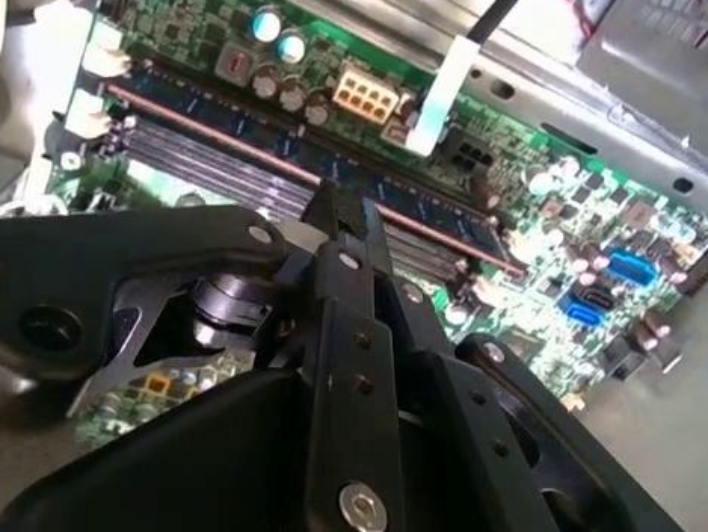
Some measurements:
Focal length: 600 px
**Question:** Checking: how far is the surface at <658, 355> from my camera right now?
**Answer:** about 25.2 cm

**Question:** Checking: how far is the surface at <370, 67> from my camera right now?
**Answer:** about 19.1 cm

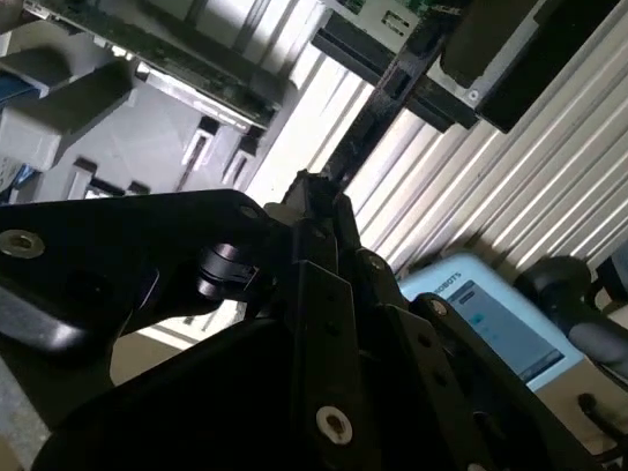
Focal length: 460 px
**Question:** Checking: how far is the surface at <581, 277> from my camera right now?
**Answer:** about 47.3 cm

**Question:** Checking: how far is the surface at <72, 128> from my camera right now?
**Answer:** about 25.1 cm

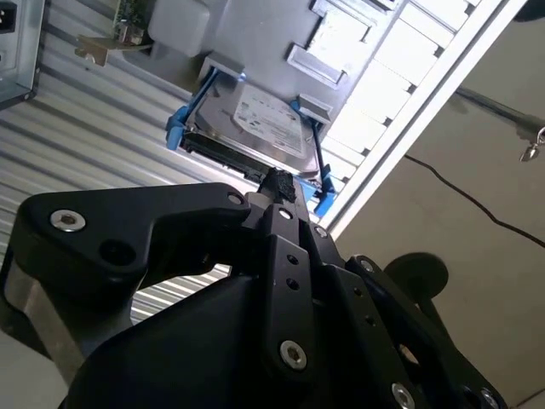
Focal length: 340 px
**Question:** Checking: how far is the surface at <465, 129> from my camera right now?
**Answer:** about 120.8 cm

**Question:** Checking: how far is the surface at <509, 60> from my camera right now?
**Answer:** about 109.0 cm

